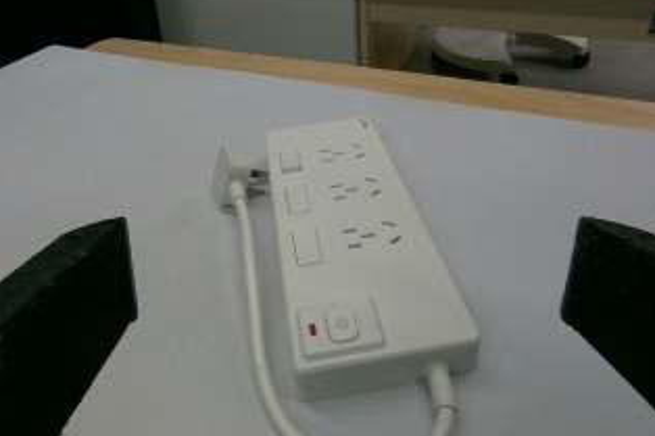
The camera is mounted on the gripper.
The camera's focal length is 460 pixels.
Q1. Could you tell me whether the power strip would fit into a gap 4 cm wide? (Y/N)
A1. N

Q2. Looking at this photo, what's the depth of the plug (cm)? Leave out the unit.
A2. 31.1

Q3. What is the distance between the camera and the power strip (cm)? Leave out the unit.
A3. 21.7

